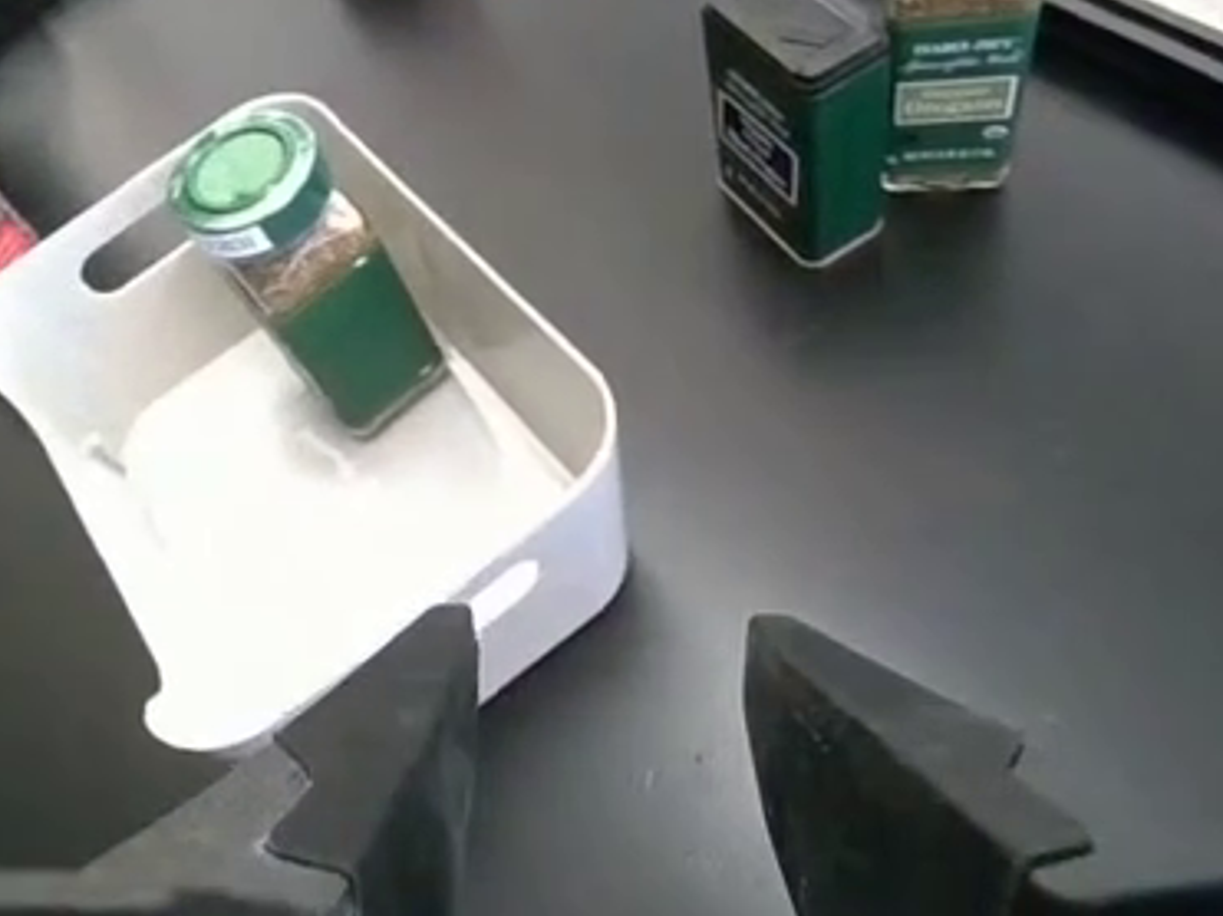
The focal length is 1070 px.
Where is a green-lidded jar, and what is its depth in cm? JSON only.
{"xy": [268, 215], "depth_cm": 28.5}
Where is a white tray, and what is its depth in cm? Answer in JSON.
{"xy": [288, 535], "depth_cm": 35.9}
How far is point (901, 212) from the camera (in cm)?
36.7
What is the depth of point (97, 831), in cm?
32.6
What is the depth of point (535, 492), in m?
0.343
